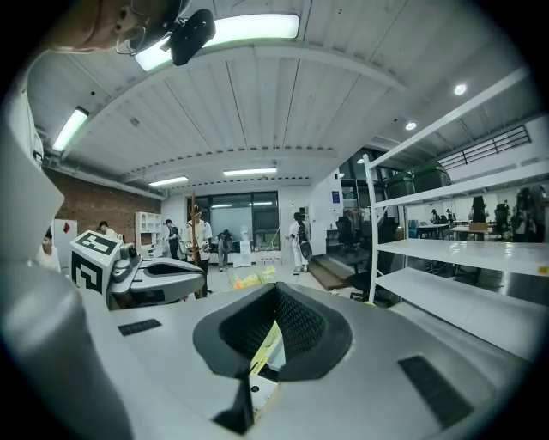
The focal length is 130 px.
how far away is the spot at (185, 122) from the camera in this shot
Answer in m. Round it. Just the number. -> 1.5
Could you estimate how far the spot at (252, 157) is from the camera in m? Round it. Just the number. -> 2.5
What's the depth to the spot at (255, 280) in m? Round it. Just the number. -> 0.5
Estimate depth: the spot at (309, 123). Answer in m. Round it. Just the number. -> 1.8
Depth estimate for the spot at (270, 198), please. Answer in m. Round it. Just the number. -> 4.6
